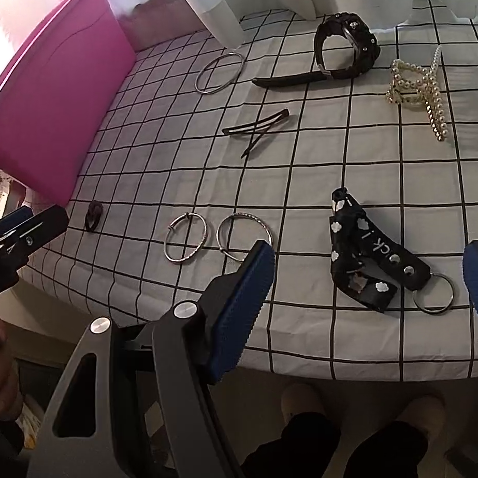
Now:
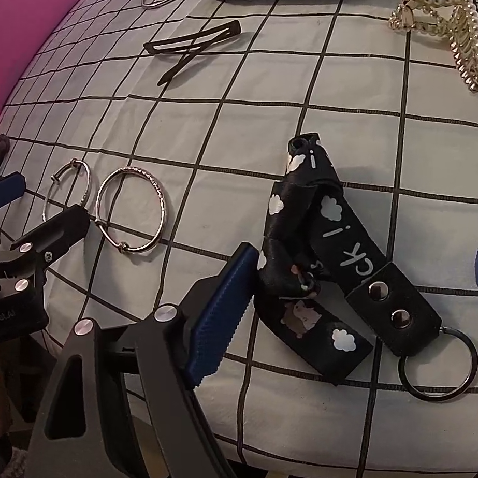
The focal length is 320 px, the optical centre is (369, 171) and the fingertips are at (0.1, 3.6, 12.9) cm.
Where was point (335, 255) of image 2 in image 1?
[369, 245]
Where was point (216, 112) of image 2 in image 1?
[289, 173]
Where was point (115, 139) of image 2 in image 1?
[219, 197]
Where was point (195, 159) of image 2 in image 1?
[283, 203]
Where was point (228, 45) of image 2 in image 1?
[283, 125]
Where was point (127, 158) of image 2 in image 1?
[232, 208]
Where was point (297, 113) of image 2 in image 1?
[340, 168]
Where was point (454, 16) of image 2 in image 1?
[426, 89]
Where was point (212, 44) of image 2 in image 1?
[272, 125]
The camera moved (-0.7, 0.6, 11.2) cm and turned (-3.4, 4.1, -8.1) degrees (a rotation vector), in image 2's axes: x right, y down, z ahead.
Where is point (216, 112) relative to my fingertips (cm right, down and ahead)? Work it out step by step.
Match in image 1: (289, 173)
Lens distortion: too large to triangulate
Depth by eye ≈ 15.2 cm
Right of the camera ≈ -8.0 cm
Down from the camera ≈ -3.1 cm
From the fingertips = (right, down, depth) − fingertips = (-8.0, -3.1, 15.2) − (0.1, 3.6, 12.9) = (-8.1, -6.7, 2.3) cm
Between the fingers? no
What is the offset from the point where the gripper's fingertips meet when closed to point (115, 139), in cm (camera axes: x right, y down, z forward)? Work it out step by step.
Match in image 1: (219, 197)
Lens distortion: too large to triangulate
Depth by eye ≈ 14.4 cm
Right of the camera ≈ -15.0 cm
Down from the camera ≈ -1.9 cm
From the fingertips = (right, down, depth) − fingertips = (-15.0, -1.9, 14.4) − (0.1, 3.6, 12.9) = (-15.1, -5.5, 1.5) cm
Between the fingers? no
